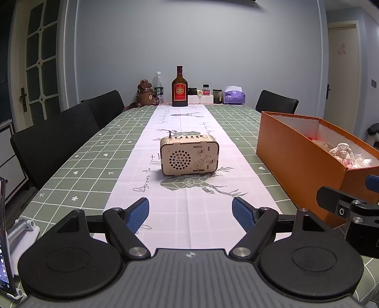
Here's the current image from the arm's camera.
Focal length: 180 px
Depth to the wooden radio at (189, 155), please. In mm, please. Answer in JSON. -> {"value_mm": 343}
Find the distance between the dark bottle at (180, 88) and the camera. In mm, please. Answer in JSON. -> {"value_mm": 996}
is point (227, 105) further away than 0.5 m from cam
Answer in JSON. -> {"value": true}
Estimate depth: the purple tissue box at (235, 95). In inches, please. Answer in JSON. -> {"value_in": 44.1}
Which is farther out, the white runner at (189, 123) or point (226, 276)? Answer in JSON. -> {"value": "white runner at (189, 123)"}
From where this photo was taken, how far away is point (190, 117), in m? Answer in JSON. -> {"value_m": 0.793}
